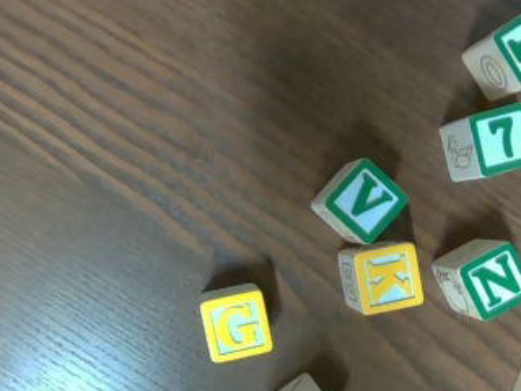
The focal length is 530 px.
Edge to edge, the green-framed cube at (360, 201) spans 35 millimeters.
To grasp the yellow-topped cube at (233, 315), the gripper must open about 29 millimeters.
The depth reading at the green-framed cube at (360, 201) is 249 millimeters.
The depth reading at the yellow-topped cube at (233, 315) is 251 millimeters.
